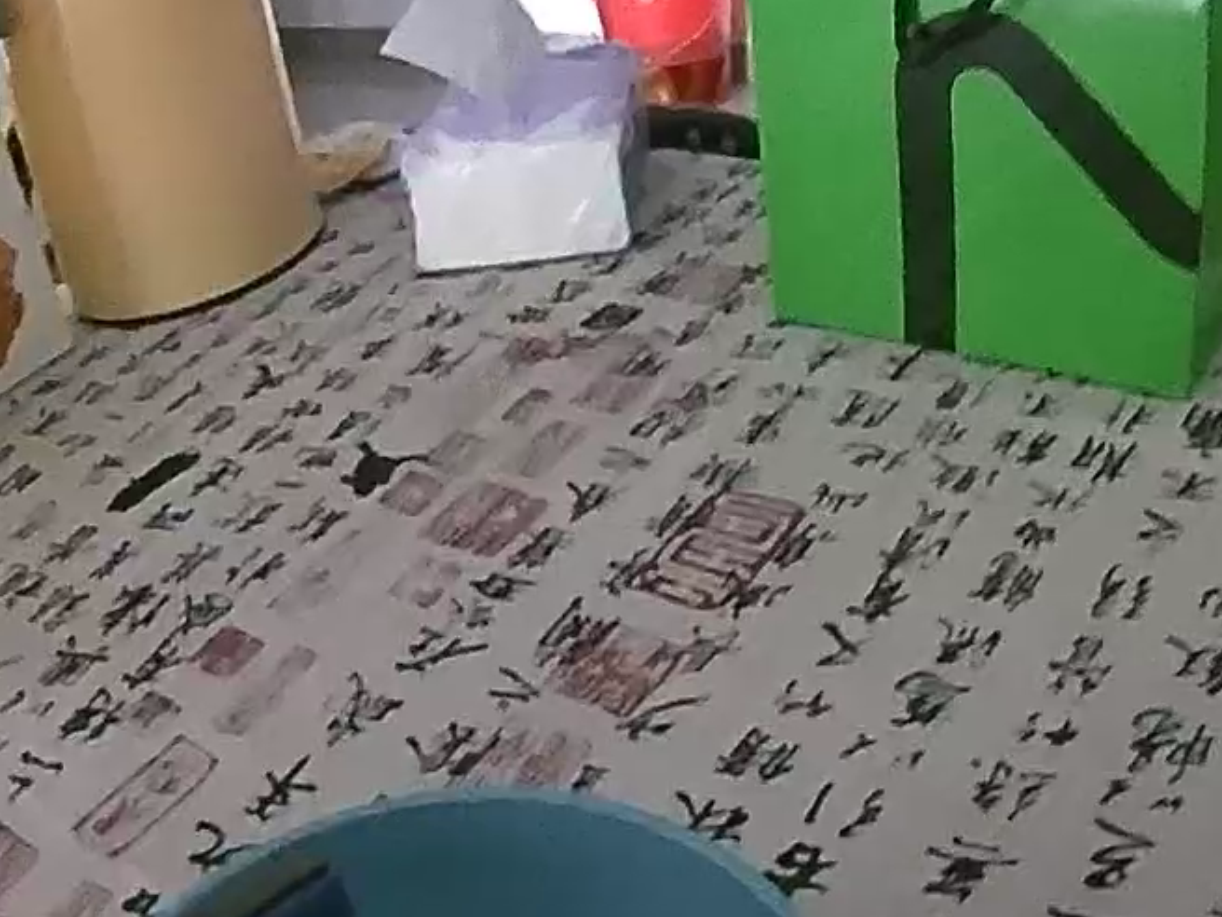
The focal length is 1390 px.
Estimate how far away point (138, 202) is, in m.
0.61
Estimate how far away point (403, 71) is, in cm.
354.0
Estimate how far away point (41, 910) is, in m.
0.35
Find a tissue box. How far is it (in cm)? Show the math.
Location: (520, 176)
Endpoints: (402, 171), (638, 145)
Size in pixels = √((638 − 402)² + (171 − 145)²) = 237 px
Actual size ≈ 11.1 cm
Distance from the camera = focal length × actual size ÷ size in pixels = 1390 × 11.1 ÷ 237 = 65.1 cm
